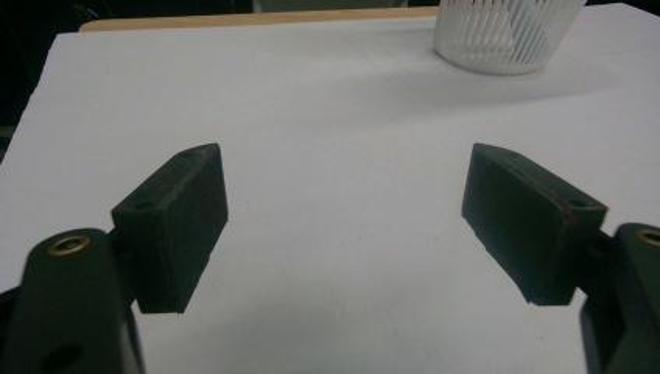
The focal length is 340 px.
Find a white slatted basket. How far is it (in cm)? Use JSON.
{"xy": [506, 35], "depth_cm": 30.4}
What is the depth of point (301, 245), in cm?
17.1
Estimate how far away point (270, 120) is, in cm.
24.8
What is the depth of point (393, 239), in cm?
17.8
